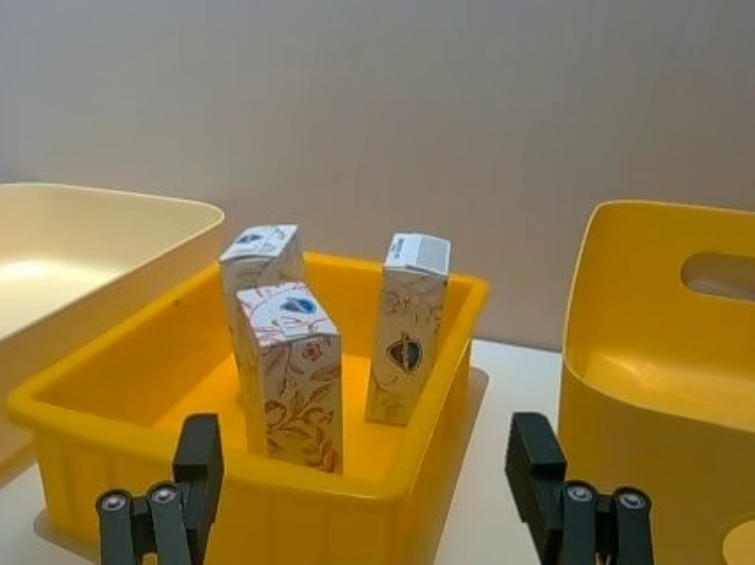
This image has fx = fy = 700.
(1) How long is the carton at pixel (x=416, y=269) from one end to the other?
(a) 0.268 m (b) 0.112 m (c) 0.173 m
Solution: b
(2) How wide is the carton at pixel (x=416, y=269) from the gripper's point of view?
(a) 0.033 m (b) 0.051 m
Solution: a
